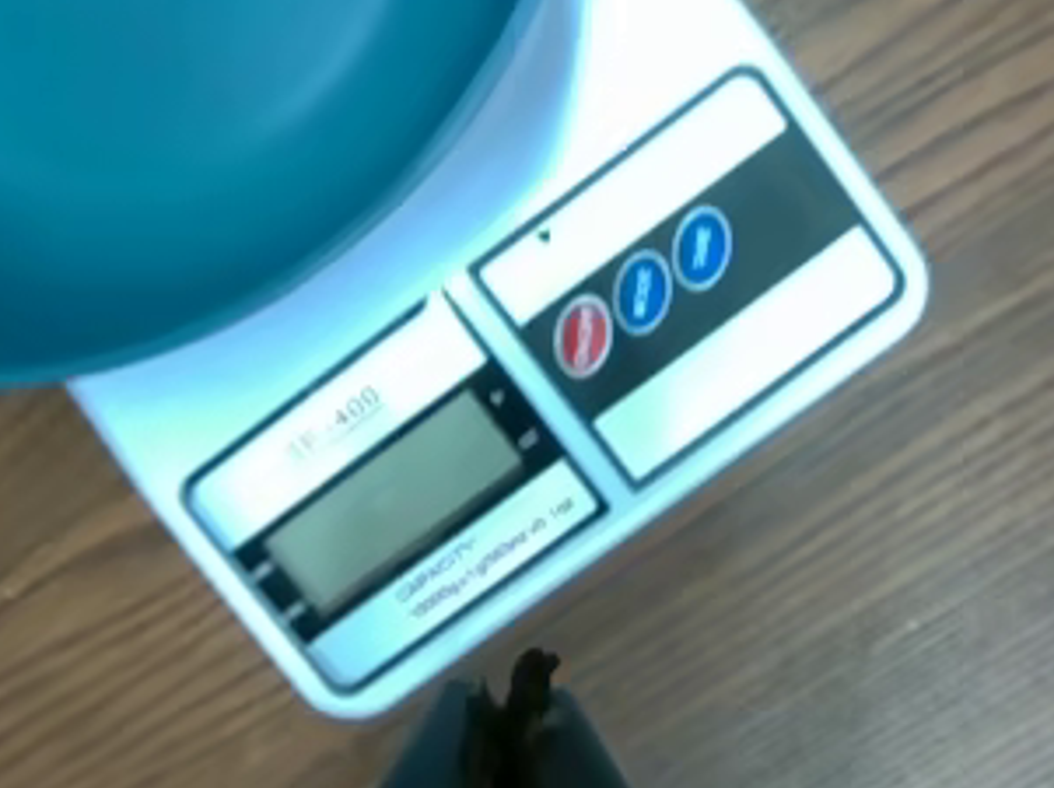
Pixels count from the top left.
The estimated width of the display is 0.020 metres.
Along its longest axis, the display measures 0.052 metres.
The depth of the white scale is 0.223 metres.
